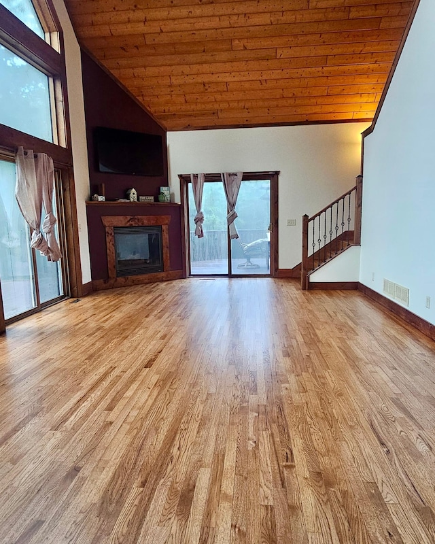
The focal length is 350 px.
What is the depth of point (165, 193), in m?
7.453
